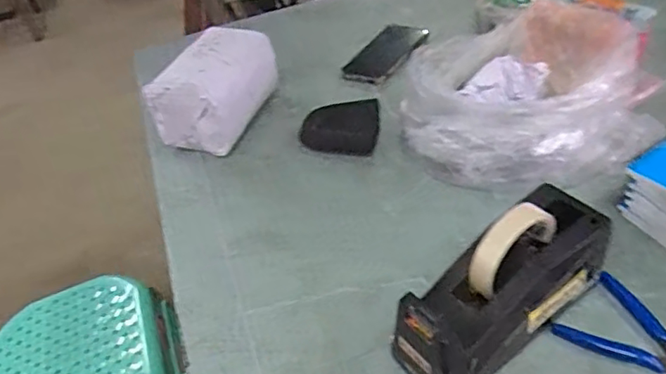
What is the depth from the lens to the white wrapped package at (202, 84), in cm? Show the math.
Edges: (162, 141), (271, 42)
True span parallel to the image plane ≈ 21.6 cm
Apparent span = √((271 − 162)² + (141 − 42)²) = 147 px
Focal length ≈ 560 px
Distance from the camera = focal length × true span / apparent span = 560 × 21.6 / 147 = 82.3 cm
